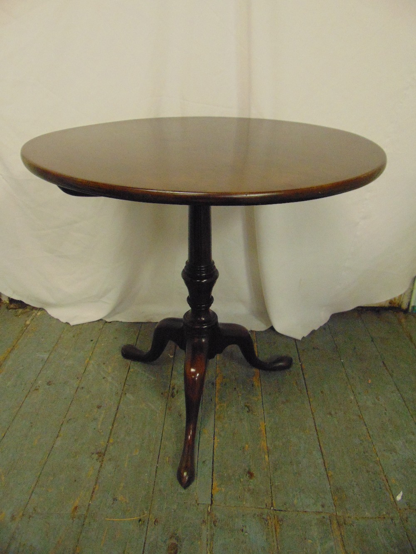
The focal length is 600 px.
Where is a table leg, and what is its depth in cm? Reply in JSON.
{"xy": [199, 333], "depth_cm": 157.6}
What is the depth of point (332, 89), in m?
1.67
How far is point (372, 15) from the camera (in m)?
1.60
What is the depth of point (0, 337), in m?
1.94
